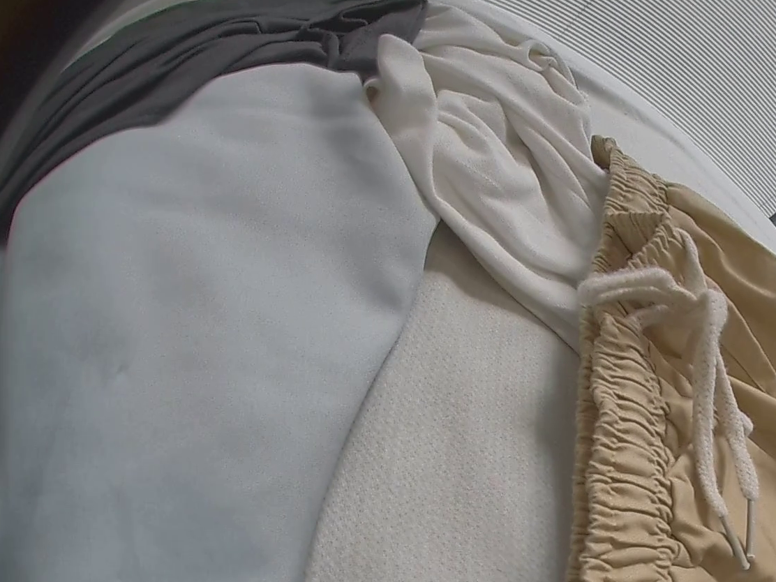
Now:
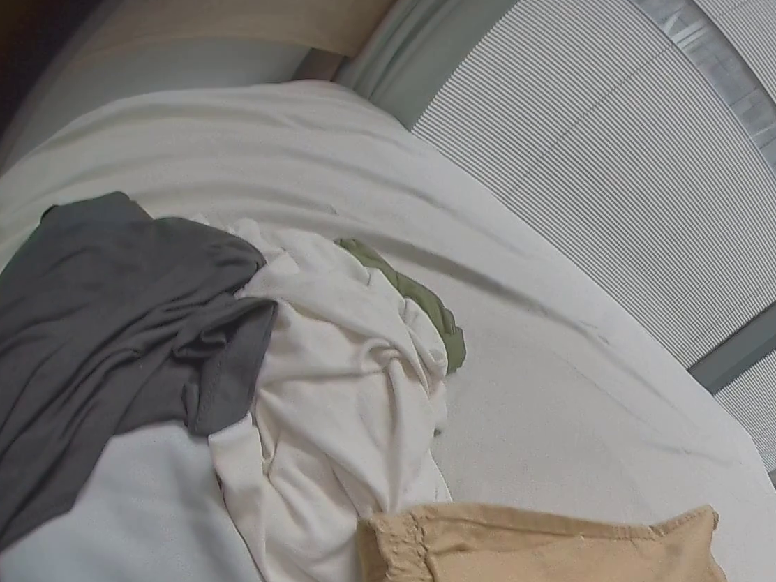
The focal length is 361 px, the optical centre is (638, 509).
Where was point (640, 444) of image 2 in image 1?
hidden
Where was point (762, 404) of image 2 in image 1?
out of view
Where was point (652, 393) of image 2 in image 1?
[742, 228]
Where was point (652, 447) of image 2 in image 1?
hidden
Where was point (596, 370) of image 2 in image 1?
[692, 188]
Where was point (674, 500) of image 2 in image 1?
out of view
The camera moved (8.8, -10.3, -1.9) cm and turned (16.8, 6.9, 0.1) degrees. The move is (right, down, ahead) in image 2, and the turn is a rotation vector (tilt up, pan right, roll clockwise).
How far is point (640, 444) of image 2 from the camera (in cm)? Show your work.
Same point in image 1: hidden, so can't triangulate
Estimated depth ≈ 54.1 cm
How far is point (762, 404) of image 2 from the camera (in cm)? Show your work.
Same point in image 1: out of view, so can't triangulate
Estimated depth ≈ 155.0 cm
